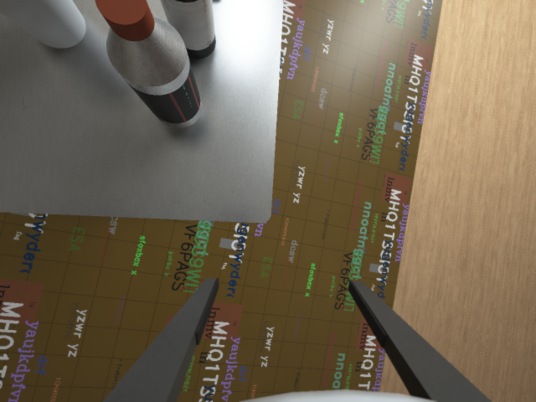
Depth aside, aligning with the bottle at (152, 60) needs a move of ten centimetres to the left and thirteen centimetres up.
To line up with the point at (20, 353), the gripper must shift left.
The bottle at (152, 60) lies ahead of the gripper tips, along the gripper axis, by nine centimetres.
